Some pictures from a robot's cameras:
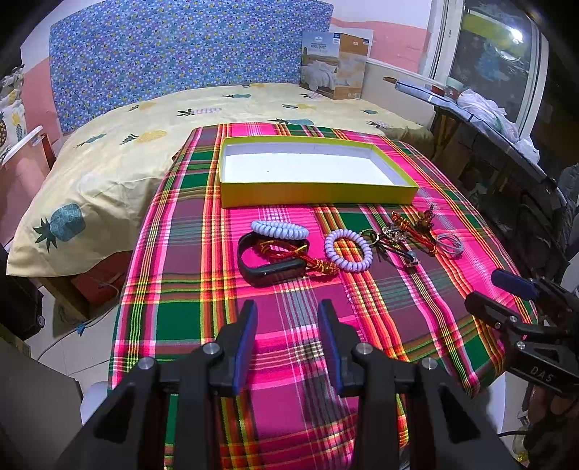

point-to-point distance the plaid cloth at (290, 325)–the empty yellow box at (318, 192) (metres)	0.158
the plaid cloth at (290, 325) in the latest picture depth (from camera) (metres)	0.165
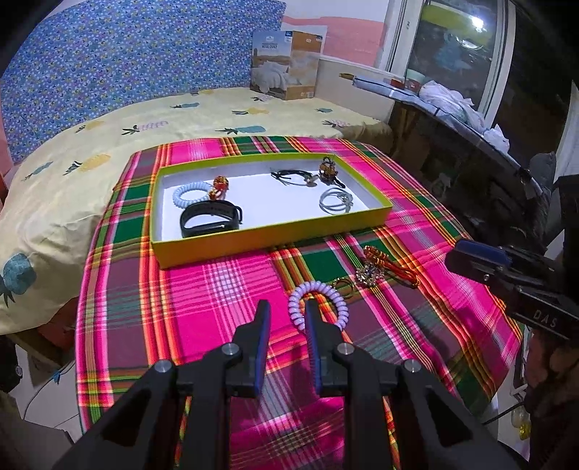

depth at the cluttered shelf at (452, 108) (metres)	0.488
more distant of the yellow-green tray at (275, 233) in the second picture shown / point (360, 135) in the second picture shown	point (360, 135) in the second picture shown
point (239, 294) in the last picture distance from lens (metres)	0.182
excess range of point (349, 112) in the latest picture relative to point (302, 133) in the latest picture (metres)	0.474
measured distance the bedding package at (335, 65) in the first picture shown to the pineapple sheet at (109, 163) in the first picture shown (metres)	1.388
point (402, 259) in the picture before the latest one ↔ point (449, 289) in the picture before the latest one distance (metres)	0.071
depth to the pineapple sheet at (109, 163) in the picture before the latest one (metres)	0.428
